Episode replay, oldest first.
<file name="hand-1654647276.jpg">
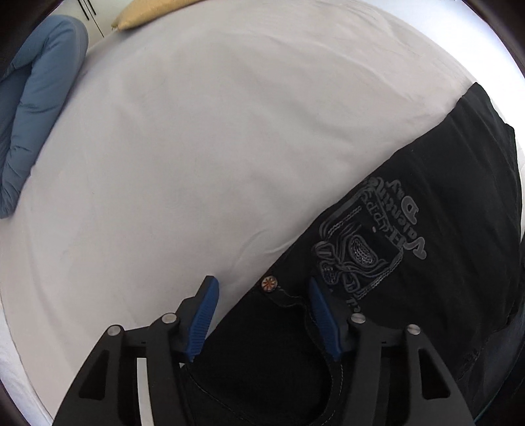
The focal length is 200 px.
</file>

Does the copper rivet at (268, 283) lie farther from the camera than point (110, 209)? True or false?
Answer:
false
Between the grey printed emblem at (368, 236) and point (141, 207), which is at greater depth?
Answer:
point (141, 207)
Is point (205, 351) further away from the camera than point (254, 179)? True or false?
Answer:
false
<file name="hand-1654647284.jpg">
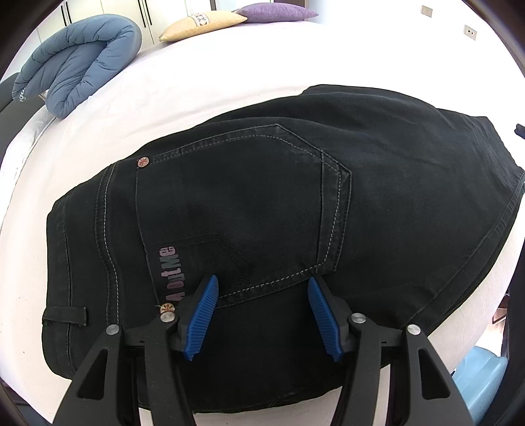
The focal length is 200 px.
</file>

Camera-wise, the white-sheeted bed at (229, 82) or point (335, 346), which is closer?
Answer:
point (335, 346)
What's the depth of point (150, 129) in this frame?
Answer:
approx. 198 mm
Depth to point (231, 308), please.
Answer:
approx. 107 mm
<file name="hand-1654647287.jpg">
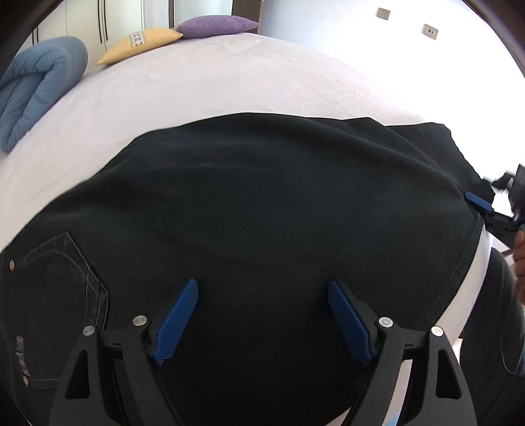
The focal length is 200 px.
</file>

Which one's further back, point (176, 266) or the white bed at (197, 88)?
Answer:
the white bed at (197, 88)
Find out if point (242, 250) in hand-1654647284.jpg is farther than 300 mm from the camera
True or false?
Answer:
false
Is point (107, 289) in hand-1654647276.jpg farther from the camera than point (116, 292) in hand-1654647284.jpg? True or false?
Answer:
true
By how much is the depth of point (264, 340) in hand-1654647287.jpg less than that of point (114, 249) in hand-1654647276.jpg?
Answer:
34 mm
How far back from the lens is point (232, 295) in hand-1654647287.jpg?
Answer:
approx. 116 mm
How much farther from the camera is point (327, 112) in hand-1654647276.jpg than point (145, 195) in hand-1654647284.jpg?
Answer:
33 mm
